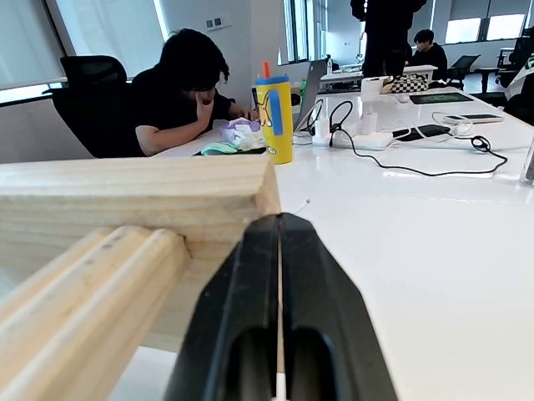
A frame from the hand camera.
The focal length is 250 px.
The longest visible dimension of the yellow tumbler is 204 mm.
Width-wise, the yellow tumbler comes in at 79 mm.
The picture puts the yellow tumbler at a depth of 575 mm.
